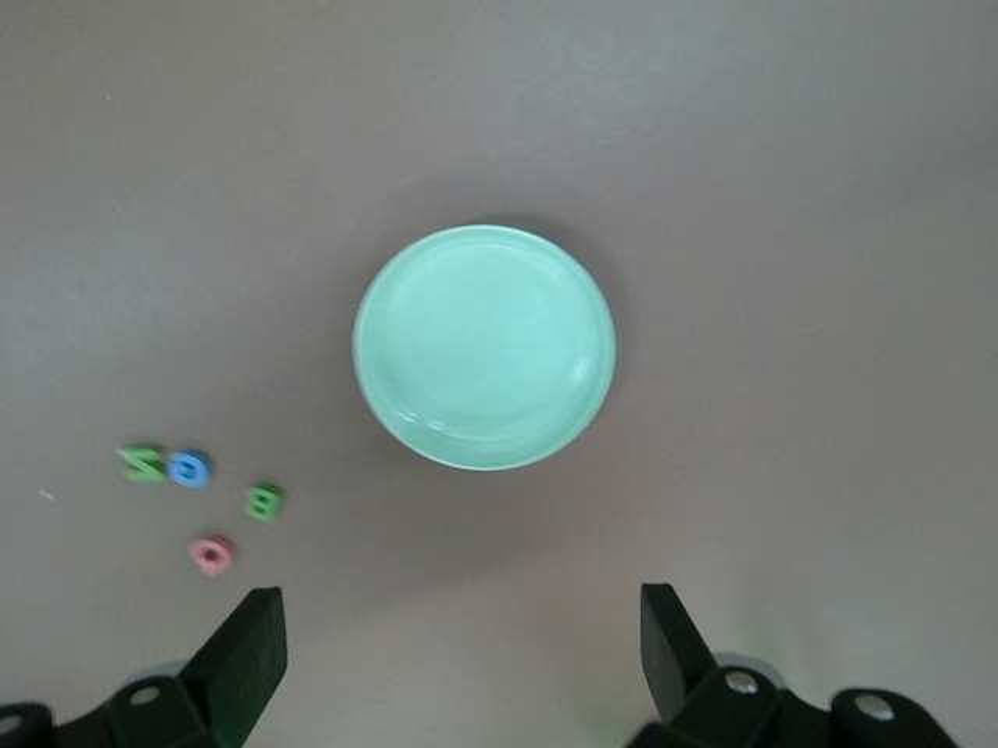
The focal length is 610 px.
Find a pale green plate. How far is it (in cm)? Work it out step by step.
Position in the image: (484, 331)
Endpoints: (354, 348), (613, 348)
Size in the image = 613 - 354 = 259 px
Real size: about 19.9 cm
Depth = focal length * real size / size in the image = 610 * 19.9 / 259 = 46.9 cm
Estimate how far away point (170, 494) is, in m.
0.540
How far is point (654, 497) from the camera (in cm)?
53.4
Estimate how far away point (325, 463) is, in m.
0.527
